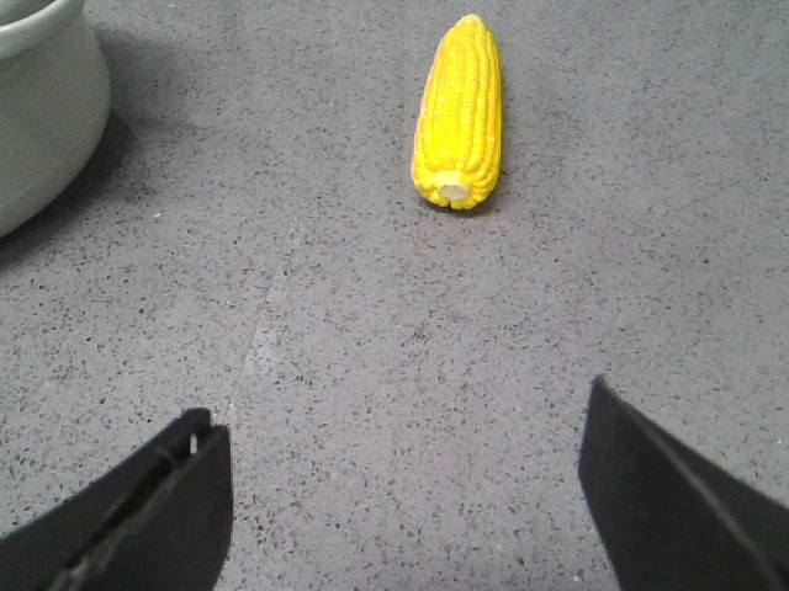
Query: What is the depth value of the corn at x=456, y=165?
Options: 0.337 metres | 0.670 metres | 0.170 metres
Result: 0.337 metres
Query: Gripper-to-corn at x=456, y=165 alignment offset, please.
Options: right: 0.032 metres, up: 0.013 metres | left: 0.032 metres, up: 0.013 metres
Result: right: 0.032 metres, up: 0.013 metres
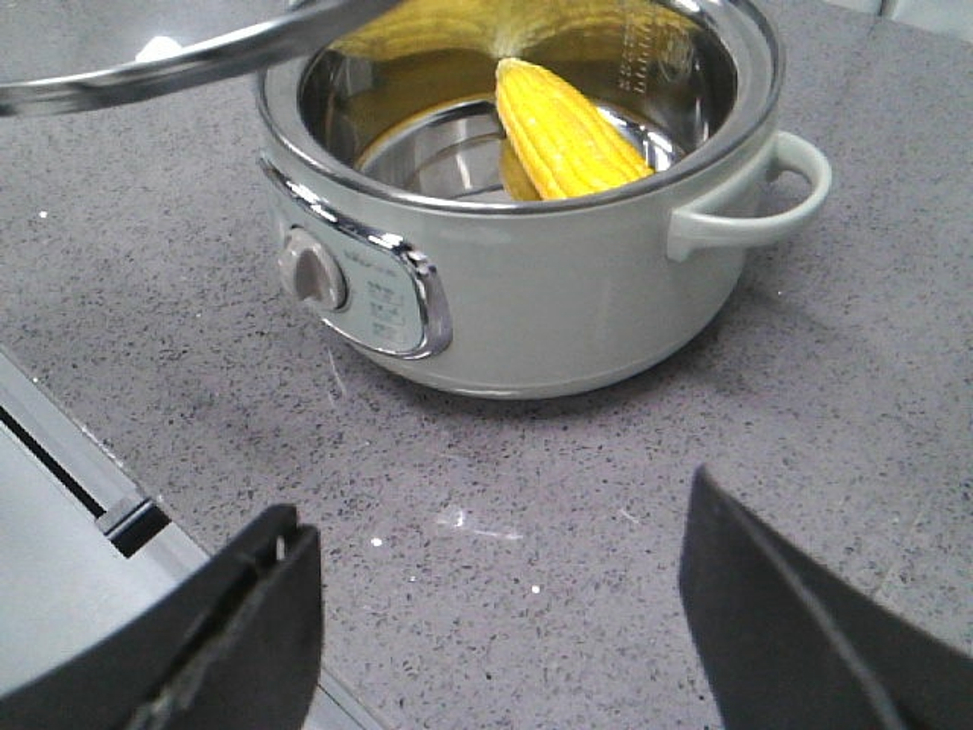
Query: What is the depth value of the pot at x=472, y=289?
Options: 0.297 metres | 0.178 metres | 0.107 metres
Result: 0.297 metres
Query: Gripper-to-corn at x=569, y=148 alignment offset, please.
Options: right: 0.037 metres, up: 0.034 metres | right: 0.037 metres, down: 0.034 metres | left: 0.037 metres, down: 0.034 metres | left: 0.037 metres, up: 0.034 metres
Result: right: 0.037 metres, up: 0.034 metres
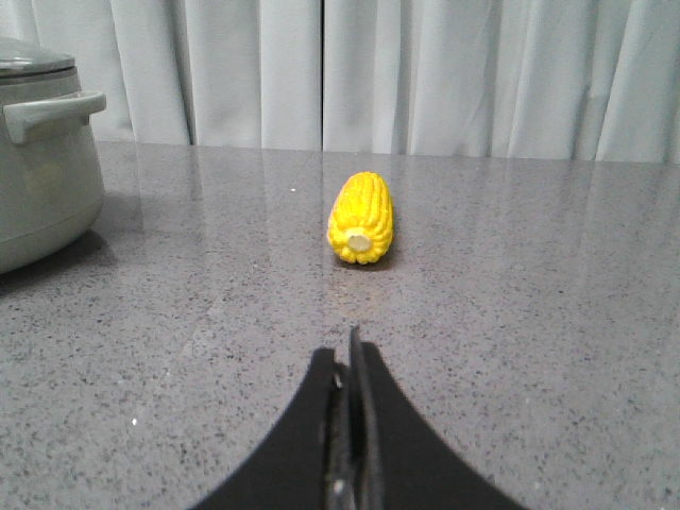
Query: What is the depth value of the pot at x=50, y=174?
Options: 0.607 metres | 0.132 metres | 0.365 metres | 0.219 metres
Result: 0.365 metres
